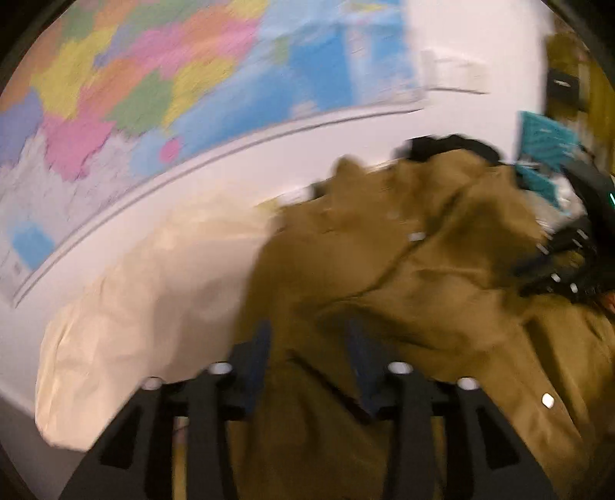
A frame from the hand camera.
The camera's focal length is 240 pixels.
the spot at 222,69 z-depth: 212 millimeters
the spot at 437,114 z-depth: 337 millimeters
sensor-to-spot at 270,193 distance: 338 millimeters
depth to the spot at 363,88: 265 millimeters
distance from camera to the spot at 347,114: 289 millimeters
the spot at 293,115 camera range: 271 millimeters
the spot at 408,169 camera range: 298 millimeters
